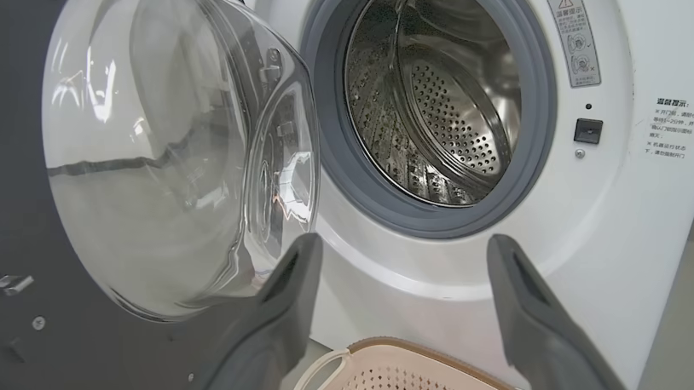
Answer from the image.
how far is it the basket at [435, 384] to point [355, 146]
a: 346 mm b: 584 mm
a
How far is it from point [656, 113] over to point [604, 117]?
a: 18 mm b: 28 mm c: 45 mm
c
Could you estimate how far the basket at [435, 384] is from the camera?
a: 558 mm b: 214 mm c: 133 mm d: 346 mm
a
Find which of point [683, 336] and point [604, 117] lies farther from the camera.
a: point [683, 336] b: point [604, 117]
a
Range to point [656, 113]?
a: 89 mm b: 164 mm c: 48 mm d: 303 mm
d
Camera-to-point [355, 146] range?
a: 616 mm b: 1339 mm c: 284 mm
a
